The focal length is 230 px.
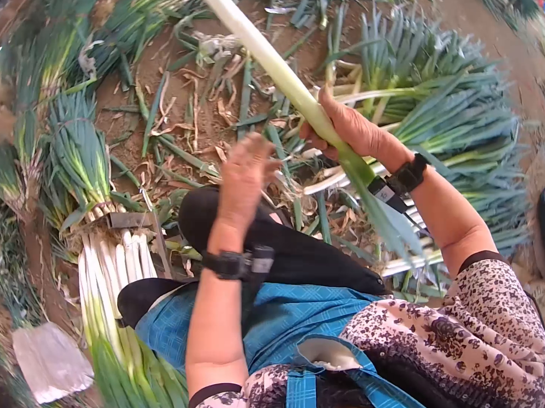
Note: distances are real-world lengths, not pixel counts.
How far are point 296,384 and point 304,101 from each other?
34.1 centimetres

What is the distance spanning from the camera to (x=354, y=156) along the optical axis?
0.34 meters

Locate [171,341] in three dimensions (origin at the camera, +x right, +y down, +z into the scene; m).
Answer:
(-0.196, 0.260, 0.350)

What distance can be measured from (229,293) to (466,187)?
3.008 ft

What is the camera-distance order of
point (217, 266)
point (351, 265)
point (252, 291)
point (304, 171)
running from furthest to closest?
point (304, 171) → point (351, 265) → point (252, 291) → point (217, 266)

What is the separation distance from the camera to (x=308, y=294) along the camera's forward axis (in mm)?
317

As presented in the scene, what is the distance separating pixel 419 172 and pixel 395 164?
0.04m

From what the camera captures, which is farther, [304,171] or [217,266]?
[304,171]

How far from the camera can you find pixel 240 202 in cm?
30.2

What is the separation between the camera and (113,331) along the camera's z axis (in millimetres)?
443

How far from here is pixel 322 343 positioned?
0.24m

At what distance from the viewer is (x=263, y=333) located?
11.84 inches

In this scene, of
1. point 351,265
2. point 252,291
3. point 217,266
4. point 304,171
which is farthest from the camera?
point 304,171

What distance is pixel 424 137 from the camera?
60.9cm

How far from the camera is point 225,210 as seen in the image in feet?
1.00

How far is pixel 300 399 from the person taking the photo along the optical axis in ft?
0.51

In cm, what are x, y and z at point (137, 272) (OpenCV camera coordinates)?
(-38.0, 18.8, 54.6)

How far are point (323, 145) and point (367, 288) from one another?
0.835 ft

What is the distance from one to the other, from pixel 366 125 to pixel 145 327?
0.52 meters

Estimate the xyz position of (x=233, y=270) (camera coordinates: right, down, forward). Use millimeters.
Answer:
(-52, 86, 291)

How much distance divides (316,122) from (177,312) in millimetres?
417

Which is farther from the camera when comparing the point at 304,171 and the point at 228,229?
the point at 304,171

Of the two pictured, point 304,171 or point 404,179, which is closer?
point 404,179
